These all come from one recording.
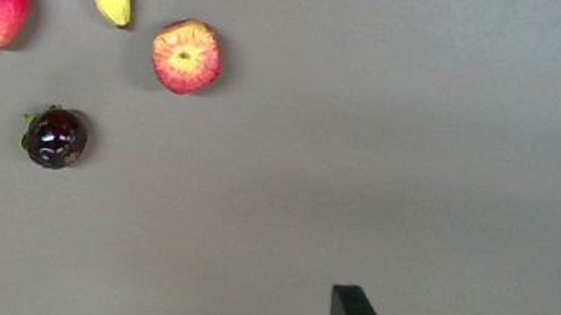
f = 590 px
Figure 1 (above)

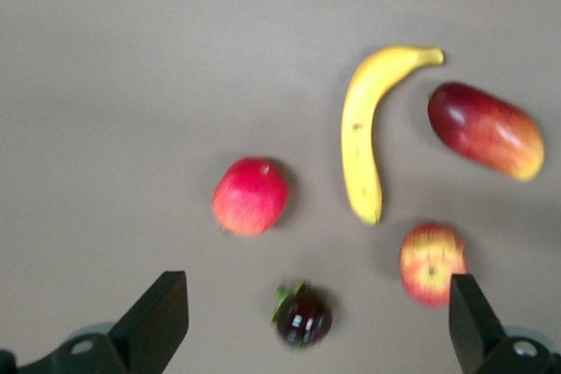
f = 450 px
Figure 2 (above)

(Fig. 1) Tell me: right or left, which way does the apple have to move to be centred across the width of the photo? Right.
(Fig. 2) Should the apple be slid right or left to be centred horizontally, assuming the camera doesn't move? Left.
